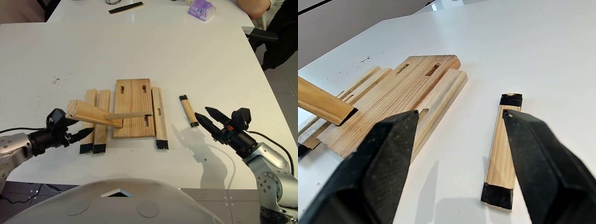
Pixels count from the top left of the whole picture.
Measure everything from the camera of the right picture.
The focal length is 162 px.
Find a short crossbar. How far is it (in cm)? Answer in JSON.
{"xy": [504, 149], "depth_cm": 15.1}
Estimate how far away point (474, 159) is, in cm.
16.5
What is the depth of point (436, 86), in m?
0.241
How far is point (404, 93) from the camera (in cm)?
24.9
